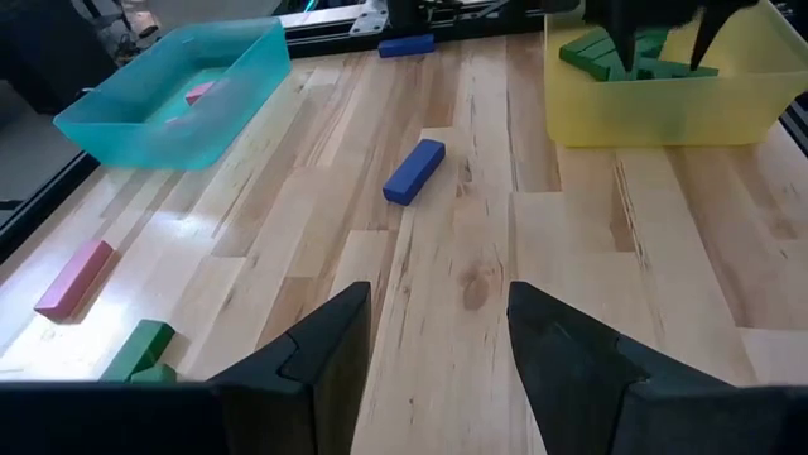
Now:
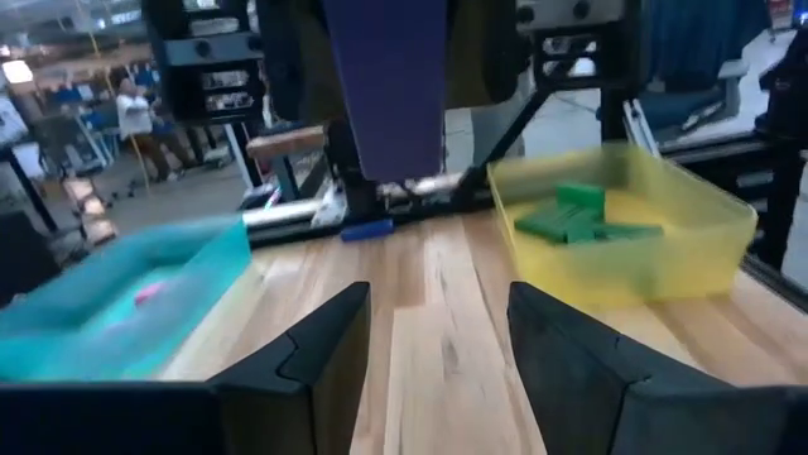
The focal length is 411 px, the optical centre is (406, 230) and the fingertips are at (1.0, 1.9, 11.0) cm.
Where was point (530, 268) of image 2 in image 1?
[560, 104]
